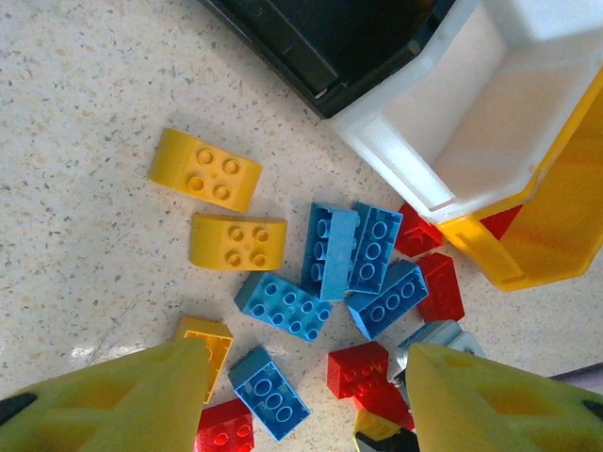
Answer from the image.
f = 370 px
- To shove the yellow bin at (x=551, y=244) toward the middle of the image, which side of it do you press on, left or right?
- right
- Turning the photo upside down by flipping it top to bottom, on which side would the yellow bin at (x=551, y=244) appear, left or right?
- right
